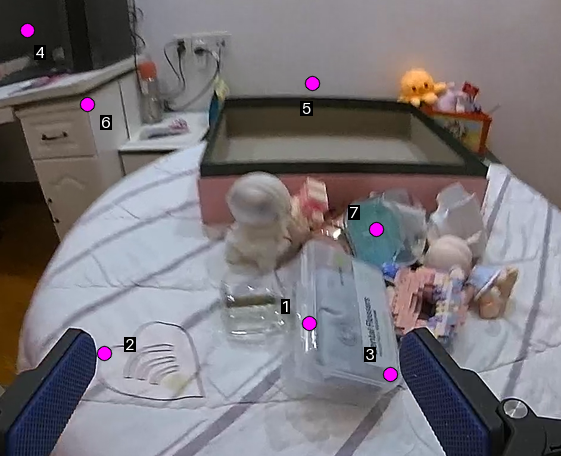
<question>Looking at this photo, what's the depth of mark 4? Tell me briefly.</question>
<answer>The camera is separated from mark 4 by 45.9 inches.</answer>
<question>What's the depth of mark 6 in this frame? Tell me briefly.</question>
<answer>The range from the camera to mark 6 is 39.6 inches.</answer>
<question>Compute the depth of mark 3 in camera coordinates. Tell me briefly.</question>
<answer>From where the picture was taken, mark 3 is about 7.2 inches away.</answer>
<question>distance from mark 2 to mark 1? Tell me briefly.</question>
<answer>Mark 1 lies at a distance from mark 2 of about 5.2 inches.</answer>
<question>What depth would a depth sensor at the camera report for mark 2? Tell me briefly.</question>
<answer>Along the camera's viewing axis, mark 2 is 8.1 inches out.</answer>
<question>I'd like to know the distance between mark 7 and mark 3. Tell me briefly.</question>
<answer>The straight-line distance between mark 7 and mark 3 is 4.8 inches.</answer>
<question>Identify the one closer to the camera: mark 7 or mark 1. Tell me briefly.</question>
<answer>In the comparison between mark 7 and mark 1, the closer to the camera is mark 1.</answer>
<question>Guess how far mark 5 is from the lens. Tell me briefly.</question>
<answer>Mark 5 sits 57.0 inches from the camera.</answer>
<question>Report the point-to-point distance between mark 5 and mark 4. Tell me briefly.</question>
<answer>The real-world distance between mark 5 and mark 4 is approximately 51.4 inches.</answer>
